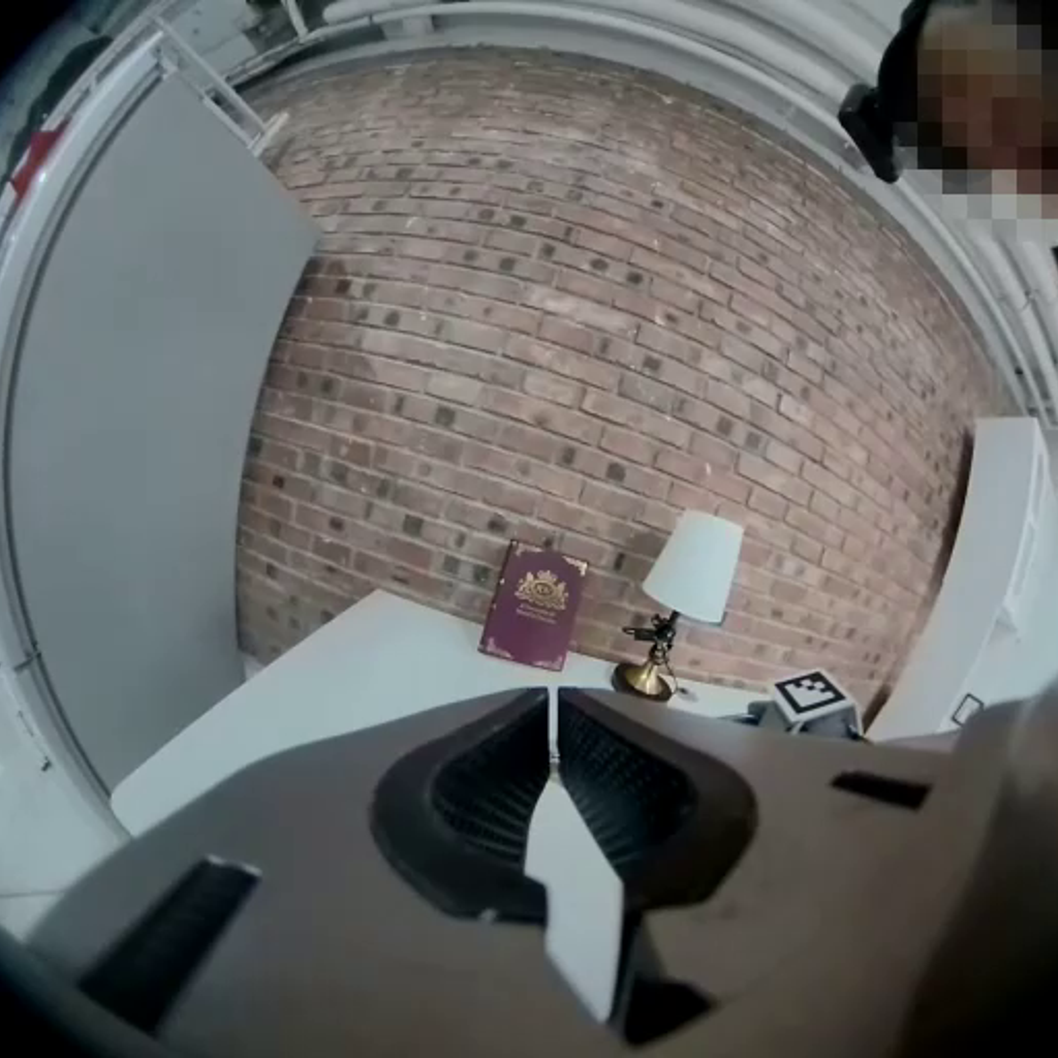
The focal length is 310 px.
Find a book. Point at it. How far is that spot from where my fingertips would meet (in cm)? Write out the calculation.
Where the fingertips would meet: pixel (567, 673), depth ≈ 11.0 cm
Book: pixel (536, 600), depth ≈ 57.3 cm
Ahead = object depth − fingertip depth = 57.3 − 11.0 = 46.3 cm
Right of the fingertips ≈ -2.6 cm
Down from the fingertips ≈ 7.7 cm
Distance = √(ahead² + right² + down²) = √(46.3² + (-2.6)² + 7.7²) = 47.0 cm
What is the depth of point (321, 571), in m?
0.643
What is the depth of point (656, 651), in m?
0.573
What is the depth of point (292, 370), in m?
0.557
